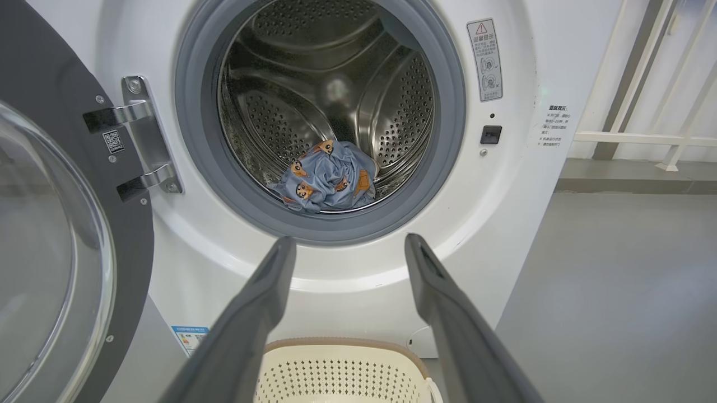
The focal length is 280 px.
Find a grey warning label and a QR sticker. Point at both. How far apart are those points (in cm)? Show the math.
Grey warning label: at (485, 59), depth ≈ 28.0 cm
QR sticker: at (113, 141), depth ≈ 25.6 cm
Offset in the image plane ≈ 37.8 cm
Depth offset = 28.0 - 25.6 = 2.4 cm
Total distance = √(offset in the image plane² + depth offset²) = √(37.8² + 2.4²) = 37.9 cm
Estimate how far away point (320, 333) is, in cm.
46.4
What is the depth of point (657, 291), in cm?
66.2
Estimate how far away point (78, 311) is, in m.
0.205
